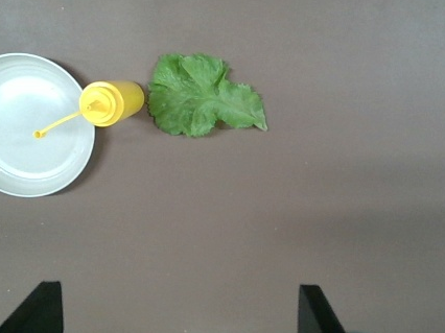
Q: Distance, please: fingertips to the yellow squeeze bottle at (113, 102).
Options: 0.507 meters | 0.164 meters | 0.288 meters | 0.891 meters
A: 0.288 meters
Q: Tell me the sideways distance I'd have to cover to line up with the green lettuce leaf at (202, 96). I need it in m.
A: 0.003 meters right.
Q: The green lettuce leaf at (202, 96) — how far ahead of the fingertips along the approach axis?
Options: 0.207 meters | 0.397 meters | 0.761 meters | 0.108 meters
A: 0.397 meters
